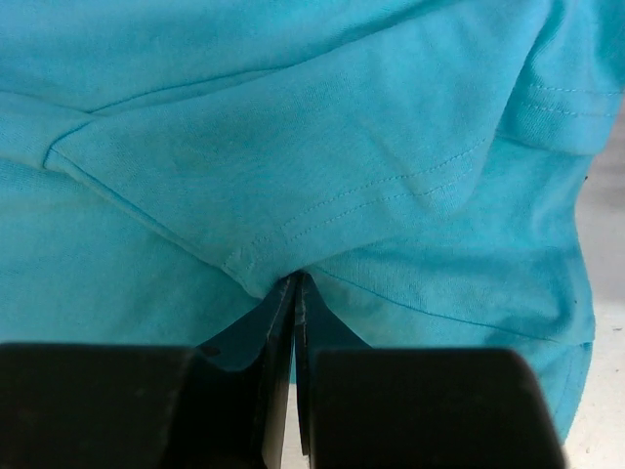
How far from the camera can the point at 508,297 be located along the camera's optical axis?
0.149 meters

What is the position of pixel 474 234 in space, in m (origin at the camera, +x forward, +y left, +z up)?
(0.152, -0.064, 0.002)

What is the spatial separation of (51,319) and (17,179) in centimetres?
5.3

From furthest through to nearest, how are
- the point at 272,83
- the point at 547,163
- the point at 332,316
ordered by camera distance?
the point at 547,163 > the point at 272,83 > the point at 332,316

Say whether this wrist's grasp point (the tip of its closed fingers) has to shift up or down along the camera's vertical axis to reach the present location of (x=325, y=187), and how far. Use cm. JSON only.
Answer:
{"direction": "up", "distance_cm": 3.5}

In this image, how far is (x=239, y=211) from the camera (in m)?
0.131

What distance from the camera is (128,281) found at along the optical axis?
0.466 ft

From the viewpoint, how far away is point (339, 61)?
0.405 feet

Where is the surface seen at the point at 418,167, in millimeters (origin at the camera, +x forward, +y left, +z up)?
(128, -35, 24)

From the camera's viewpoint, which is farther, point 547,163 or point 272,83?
point 547,163

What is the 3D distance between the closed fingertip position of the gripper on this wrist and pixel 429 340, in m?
0.058

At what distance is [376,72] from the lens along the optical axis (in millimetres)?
124

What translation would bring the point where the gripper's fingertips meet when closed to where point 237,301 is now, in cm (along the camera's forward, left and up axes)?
(0.1, 2.3, -0.8)

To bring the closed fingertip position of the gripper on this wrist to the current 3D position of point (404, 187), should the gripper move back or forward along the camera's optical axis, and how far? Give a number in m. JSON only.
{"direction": "back", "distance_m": 0.018}

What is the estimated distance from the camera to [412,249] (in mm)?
149

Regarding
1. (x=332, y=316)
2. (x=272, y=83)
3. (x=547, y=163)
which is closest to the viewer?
(x=332, y=316)

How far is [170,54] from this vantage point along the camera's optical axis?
0.124 metres

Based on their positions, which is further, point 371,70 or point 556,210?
point 556,210

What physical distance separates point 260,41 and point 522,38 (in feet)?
0.274

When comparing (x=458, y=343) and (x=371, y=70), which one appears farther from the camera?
(x=458, y=343)

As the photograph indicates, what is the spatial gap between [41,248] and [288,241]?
8.8 cm

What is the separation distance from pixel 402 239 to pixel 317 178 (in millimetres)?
43

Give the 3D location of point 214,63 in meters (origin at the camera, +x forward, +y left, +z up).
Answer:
(0.127, 0.033, 0.059)

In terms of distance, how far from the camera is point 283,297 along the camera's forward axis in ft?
0.385

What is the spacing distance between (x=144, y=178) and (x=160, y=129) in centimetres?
1.7

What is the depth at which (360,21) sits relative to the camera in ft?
0.423
